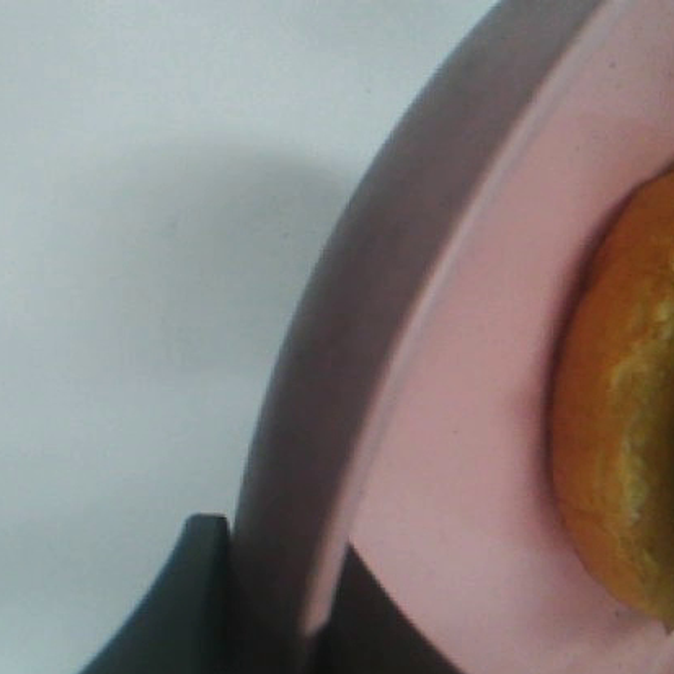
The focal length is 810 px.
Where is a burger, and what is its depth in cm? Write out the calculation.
Position in the image: (645, 425)
Endpoints: (661, 175), (661, 620)
Size in pixels = 620 − 175 = 445 px
Real size ≈ 8.7 cm
Distance = focal length × real size ÷ size in pixels = 810 × 8.7 ÷ 445 = 15.8 cm
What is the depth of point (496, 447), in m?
0.157
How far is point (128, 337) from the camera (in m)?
0.285
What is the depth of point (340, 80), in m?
0.308
